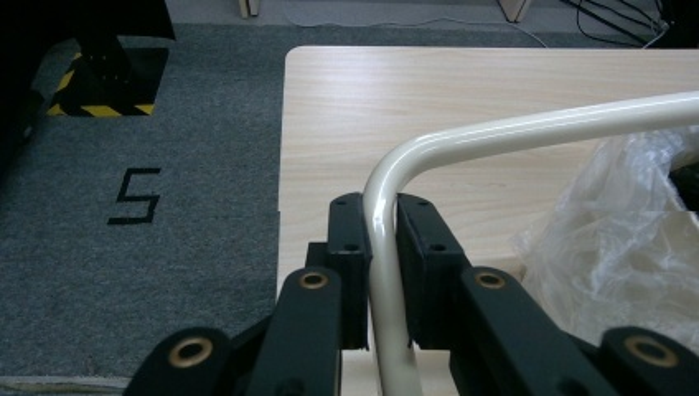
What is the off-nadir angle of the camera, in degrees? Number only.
33
